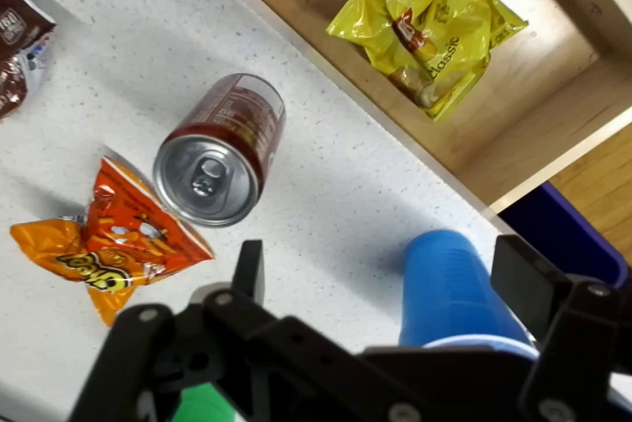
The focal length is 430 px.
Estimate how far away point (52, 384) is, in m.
0.52
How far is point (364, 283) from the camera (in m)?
0.38
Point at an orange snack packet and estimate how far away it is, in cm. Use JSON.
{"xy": [124, 246], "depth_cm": 31.6}
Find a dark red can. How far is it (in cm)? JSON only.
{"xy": [221, 149], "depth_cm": 20.5}
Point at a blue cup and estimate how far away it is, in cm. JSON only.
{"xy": [446, 293], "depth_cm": 27.6}
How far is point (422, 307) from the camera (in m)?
0.28
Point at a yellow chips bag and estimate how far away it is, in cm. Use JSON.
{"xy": [435, 47], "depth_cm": 35.7}
